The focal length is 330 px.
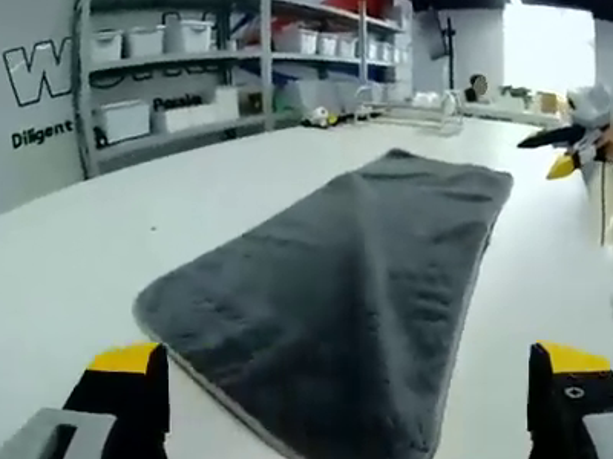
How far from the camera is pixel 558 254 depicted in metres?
0.323

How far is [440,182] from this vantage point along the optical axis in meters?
0.578

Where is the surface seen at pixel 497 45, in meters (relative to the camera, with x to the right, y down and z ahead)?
(3.460, -3.413, 4.540)

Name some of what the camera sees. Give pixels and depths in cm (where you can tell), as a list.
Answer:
- white table (34, 285)
- dark grey towel (348, 285): 31.5 cm

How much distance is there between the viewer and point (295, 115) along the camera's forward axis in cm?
283.5

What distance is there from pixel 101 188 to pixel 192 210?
1.346ft

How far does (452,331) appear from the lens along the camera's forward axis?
242 millimetres

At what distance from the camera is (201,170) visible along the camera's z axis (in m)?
0.815

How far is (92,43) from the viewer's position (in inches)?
59.97

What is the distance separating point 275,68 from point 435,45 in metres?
1.901

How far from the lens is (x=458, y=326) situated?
0.814 feet

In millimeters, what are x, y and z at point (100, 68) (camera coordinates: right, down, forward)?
(-1338, -963, 1555)

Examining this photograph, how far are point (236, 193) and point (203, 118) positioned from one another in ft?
6.850

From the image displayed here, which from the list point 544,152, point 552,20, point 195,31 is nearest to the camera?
point 544,152

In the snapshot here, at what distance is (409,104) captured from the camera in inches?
46.84

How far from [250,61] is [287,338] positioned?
328.0 centimetres

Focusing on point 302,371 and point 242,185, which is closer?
point 302,371

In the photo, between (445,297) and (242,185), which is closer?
(445,297)
